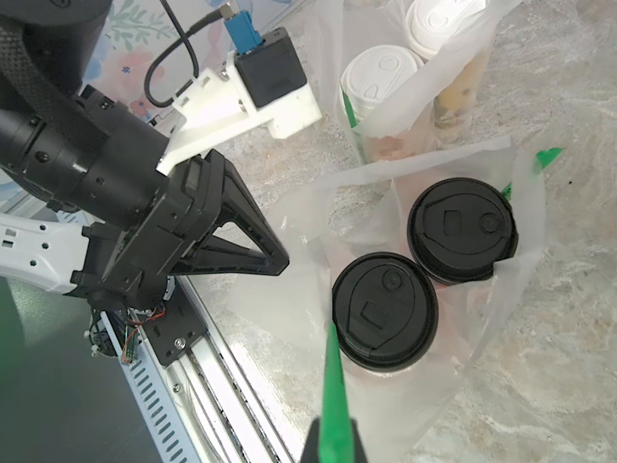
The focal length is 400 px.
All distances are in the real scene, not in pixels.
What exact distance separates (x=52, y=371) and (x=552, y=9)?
862 mm

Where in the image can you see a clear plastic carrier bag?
(477, 349)

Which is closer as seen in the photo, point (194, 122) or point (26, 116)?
point (26, 116)

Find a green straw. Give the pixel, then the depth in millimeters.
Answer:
(332, 386), 98 millimeters

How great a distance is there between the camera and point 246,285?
1.819ft

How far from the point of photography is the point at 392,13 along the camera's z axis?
38.0 centimetres

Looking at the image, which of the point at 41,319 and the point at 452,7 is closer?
the point at 452,7

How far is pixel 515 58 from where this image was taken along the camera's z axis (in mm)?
546

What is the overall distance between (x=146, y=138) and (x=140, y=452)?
43.7 centimetres

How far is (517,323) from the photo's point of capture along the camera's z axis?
442 millimetres

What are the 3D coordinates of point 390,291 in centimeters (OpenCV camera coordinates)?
(6.7, 4.4, 32.1)

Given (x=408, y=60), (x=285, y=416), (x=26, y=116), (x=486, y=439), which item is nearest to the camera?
(x=26, y=116)

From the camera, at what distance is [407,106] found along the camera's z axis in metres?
0.353

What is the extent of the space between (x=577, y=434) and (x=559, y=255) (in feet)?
0.576

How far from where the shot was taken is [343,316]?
0.324m

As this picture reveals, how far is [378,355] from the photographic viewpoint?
1.014ft

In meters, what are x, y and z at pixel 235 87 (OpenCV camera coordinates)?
(-0.037, -0.070, 0.209)

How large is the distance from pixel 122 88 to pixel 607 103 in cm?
73.6

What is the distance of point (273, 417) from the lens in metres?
0.491
